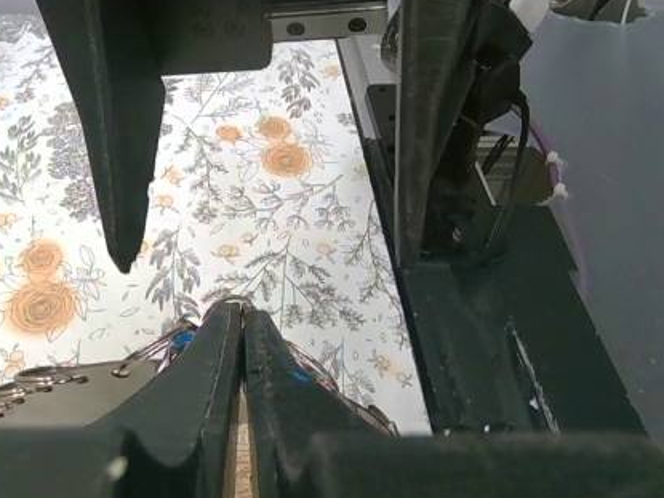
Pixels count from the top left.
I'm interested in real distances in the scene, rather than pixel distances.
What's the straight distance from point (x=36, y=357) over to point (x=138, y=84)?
They're about 24.8 cm apart.
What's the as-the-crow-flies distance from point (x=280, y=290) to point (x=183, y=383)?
Somewhere around 32.6 cm.
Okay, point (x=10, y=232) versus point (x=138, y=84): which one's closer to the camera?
Point (x=138, y=84) sits closer.
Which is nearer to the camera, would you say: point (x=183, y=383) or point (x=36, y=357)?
Pretty sure it's point (x=183, y=383).
